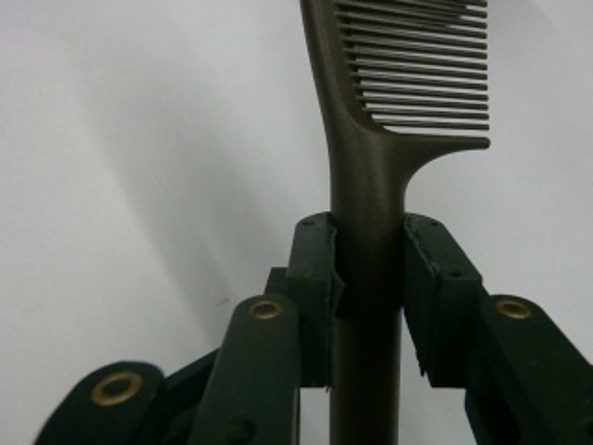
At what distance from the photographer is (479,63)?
8.5 cm

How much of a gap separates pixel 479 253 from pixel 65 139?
0.195 meters

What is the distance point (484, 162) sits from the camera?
21.6 centimetres

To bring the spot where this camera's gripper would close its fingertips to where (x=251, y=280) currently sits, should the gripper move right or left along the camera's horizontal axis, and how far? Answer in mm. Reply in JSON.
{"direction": "left", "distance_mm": 37}

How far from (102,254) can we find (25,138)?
60mm

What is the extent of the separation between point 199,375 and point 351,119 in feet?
0.179

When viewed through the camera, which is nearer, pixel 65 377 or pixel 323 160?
pixel 65 377

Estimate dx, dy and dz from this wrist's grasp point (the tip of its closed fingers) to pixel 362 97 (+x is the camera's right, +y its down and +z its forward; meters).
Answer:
(-0.005, -0.034, -0.030)

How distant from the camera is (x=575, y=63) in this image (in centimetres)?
26.2

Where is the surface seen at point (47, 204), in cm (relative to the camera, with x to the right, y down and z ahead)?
(-9.7, -0.7, 16.6)

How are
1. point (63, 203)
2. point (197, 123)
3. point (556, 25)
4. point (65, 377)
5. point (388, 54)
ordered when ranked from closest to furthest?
point (388, 54), point (65, 377), point (63, 203), point (197, 123), point (556, 25)

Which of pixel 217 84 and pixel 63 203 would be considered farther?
pixel 217 84

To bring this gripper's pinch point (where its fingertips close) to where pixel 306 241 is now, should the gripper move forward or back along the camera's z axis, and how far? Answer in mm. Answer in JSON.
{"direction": "back", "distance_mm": 28}

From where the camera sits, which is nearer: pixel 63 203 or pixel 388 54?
pixel 388 54

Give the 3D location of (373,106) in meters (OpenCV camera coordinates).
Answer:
(0.016, -0.024, 0.082)

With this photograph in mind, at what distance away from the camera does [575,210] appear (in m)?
0.216

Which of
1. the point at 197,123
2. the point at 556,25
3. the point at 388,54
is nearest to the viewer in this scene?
the point at 388,54

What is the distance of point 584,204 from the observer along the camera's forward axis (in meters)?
0.219

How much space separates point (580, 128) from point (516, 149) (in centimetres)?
5.9

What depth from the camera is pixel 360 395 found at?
8.8 cm

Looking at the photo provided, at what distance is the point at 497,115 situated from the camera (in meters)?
0.230

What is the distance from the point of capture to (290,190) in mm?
188

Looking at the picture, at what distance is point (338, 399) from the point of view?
9.0cm

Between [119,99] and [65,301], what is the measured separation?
3.58 inches

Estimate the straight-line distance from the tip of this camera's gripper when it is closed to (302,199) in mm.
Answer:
80

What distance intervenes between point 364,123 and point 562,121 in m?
0.227

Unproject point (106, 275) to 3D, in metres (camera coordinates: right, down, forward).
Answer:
(-0.073, 0.020, 0.161)
